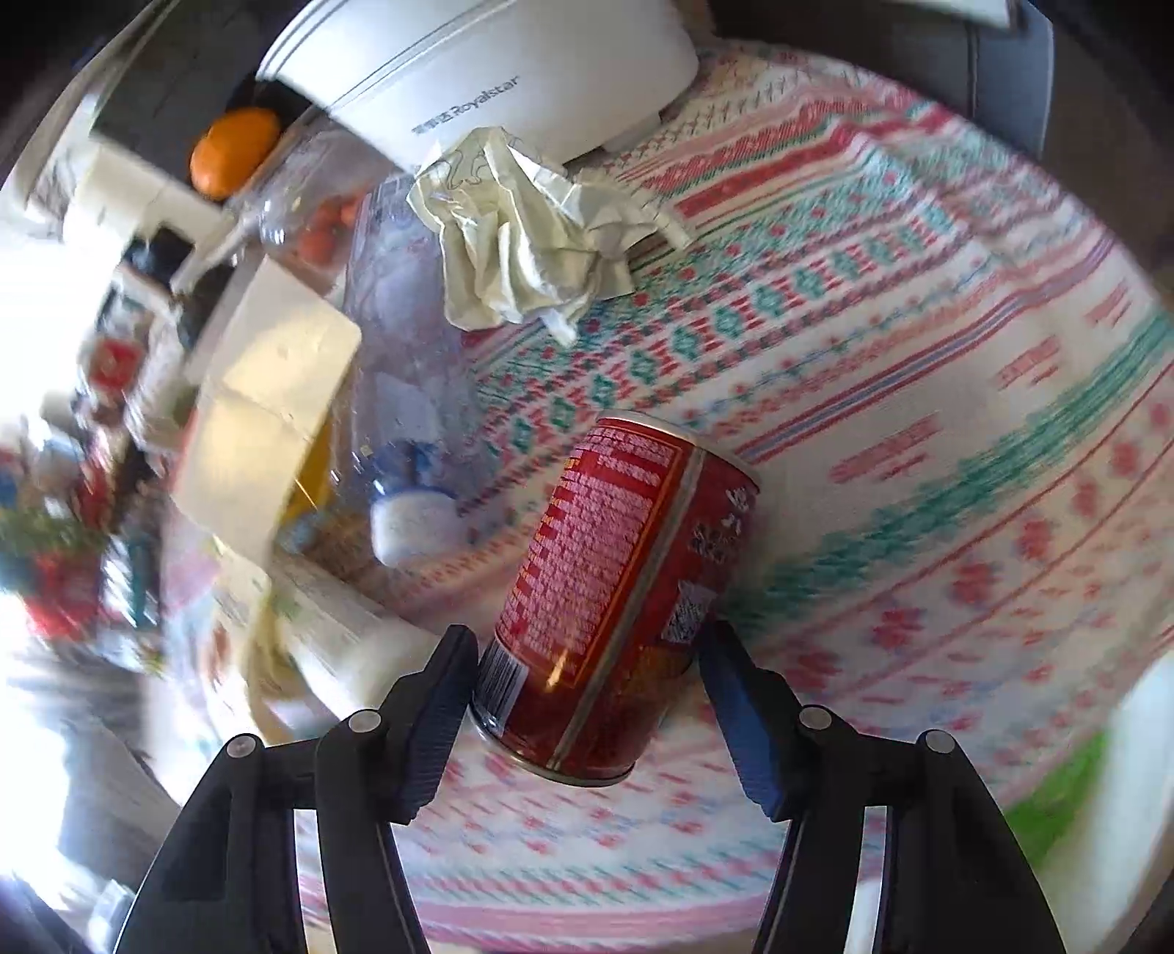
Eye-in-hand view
Prompt: What width must the gripper clear to close on the red can? I need it in cm. Answer in JSON.
Response: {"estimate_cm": 4.4}

Prompt: Report the depth value at the red can. I need it in cm. Answer in JSON.
Response: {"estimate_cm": 9.5}

Prompt: Report the point-to-point distance between the red can located at (x=624, y=558) and the patterned tablecloth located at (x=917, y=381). I need it in cm. Answer in JSON.
Response: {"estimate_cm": 11.2}

